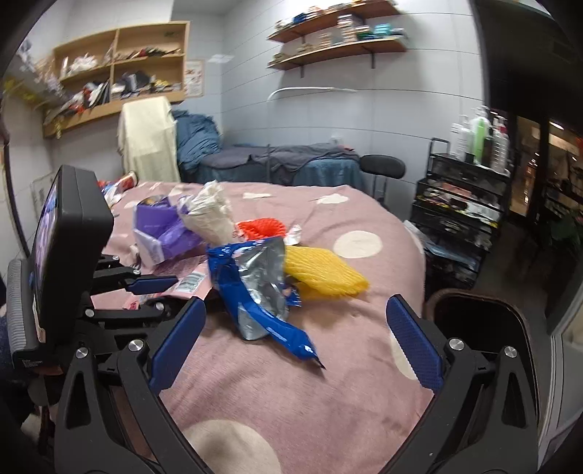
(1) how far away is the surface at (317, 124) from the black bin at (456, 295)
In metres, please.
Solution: approx. 1.683 m
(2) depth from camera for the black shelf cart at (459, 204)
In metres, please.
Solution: approx. 0.571 m
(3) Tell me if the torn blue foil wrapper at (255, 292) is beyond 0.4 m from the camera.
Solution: no
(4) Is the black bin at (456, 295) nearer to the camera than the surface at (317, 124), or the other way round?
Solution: the black bin at (456, 295)
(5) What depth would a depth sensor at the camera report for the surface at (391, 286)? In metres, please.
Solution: approx. 0.232 m
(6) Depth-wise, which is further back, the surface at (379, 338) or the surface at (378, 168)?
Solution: the surface at (378, 168)
